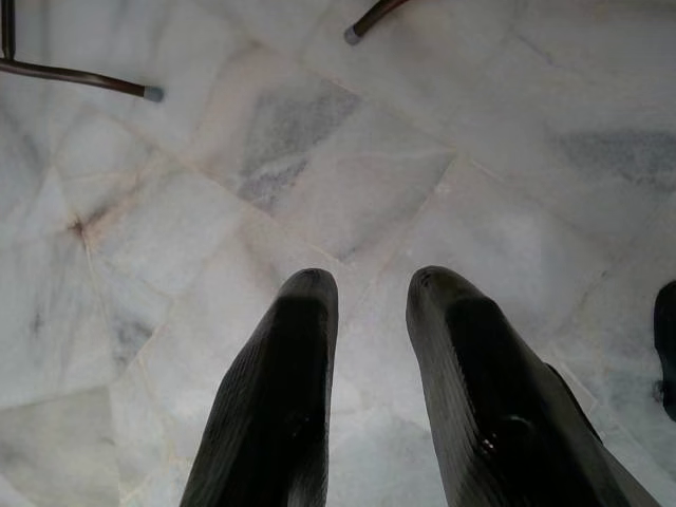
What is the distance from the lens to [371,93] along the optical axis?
2.232 ft

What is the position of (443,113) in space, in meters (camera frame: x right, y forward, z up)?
(0.154, 0.651, 0.214)

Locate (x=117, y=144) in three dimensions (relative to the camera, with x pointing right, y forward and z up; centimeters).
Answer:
(-42.9, 81.7, 21.2)

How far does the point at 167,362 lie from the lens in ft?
2.51

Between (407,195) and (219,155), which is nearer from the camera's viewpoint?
(407,195)

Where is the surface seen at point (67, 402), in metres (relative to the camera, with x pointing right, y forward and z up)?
(-0.532, 0.828, -0.287)

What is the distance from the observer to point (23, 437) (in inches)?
33.75

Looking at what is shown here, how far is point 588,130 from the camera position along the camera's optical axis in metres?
0.60

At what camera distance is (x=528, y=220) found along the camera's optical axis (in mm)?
618

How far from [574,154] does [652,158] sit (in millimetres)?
98

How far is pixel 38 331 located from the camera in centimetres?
84.6

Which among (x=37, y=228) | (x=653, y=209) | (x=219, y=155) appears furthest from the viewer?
(x=37, y=228)

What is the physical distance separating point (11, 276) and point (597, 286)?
1060 millimetres

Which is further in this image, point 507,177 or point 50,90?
point 50,90

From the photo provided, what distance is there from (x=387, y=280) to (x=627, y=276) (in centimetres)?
33.3

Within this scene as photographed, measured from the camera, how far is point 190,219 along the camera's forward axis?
761mm

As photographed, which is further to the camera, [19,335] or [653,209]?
[19,335]

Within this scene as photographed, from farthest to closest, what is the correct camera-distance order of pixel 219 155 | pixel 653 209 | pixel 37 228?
pixel 37 228
pixel 219 155
pixel 653 209

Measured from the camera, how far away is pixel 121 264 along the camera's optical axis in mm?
798

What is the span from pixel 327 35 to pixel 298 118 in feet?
0.48

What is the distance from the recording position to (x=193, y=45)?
79.1 centimetres

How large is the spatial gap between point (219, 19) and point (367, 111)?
348 mm

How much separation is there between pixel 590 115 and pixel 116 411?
3.065 ft
